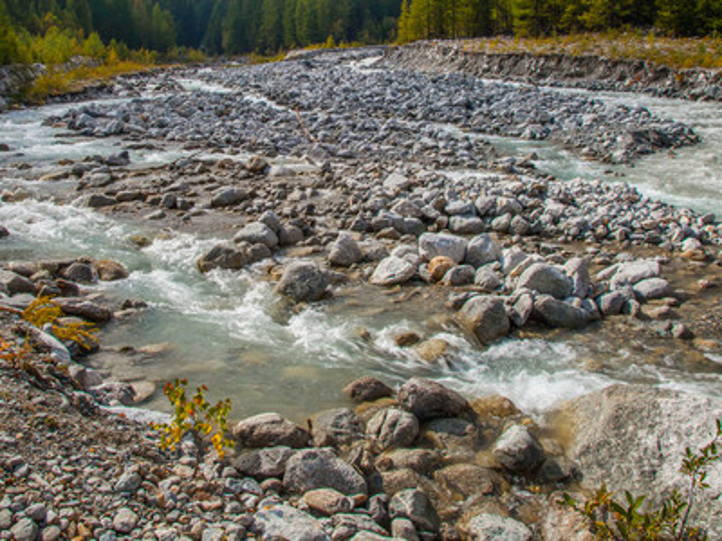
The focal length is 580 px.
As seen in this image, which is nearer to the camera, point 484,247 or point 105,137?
point 484,247

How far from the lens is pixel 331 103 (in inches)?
1032

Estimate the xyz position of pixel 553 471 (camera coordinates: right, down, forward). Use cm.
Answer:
(156, 165, 493)

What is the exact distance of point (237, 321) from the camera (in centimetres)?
752

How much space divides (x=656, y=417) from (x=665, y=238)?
6647 mm

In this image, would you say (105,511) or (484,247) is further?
(484,247)

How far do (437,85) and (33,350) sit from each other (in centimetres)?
2914

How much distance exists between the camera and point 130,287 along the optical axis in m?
8.38

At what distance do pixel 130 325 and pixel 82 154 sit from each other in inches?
486

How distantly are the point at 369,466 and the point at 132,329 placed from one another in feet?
12.7

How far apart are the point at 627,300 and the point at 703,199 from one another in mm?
6442

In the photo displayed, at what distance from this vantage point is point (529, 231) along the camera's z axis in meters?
11.0

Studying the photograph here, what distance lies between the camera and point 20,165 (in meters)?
15.5

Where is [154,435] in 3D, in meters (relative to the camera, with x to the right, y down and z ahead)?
(-1.71, 1.36, 4.65)

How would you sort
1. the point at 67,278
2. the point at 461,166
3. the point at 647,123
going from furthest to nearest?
1. the point at 647,123
2. the point at 461,166
3. the point at 67,278

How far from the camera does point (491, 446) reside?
17.2ft

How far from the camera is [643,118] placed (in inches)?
798

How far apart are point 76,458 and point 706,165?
642 inches

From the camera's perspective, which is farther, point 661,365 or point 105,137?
point 105,137

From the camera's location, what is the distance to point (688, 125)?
19.5 meters

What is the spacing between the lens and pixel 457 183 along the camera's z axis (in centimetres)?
1320

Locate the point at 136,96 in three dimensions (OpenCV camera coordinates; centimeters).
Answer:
(-1306, -1012, 3260)

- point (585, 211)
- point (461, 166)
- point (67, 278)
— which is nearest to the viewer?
point (67, 278)
